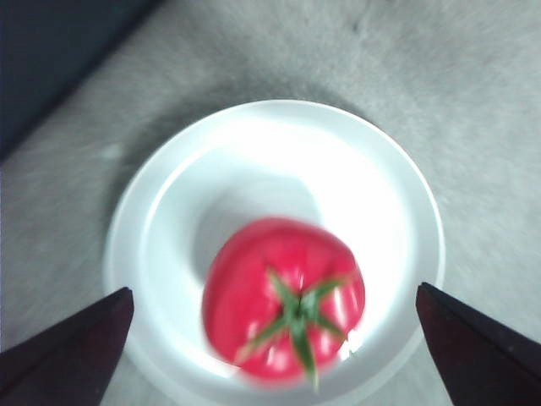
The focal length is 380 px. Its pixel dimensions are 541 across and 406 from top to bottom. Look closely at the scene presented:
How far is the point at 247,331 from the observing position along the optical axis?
0.16 m

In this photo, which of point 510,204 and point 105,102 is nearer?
point 105,102

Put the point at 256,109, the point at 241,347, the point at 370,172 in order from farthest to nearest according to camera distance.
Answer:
the point at 370,172, the point at 256,109, the point at 241,347

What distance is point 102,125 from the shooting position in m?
0.20

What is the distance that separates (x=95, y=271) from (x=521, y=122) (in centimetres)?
25.7

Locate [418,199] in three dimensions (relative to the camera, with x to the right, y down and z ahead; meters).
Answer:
(0.077, -0.002, 0.210)

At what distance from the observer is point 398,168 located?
0.20m

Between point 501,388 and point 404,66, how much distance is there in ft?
0.56

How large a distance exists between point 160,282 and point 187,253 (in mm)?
22

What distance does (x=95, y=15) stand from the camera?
0.591 ft

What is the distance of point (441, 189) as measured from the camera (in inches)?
8.93

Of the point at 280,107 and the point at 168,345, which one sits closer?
the point at 280,107

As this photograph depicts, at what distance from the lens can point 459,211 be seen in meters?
0.23

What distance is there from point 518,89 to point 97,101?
23.0cm

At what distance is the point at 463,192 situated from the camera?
0.752 feet

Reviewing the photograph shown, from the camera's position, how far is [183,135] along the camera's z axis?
0.613ft

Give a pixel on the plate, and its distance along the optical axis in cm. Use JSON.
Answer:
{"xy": [380, 182], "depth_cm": 21.2}

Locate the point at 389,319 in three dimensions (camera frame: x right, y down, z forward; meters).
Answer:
(0.068, 0.070, 0.233)
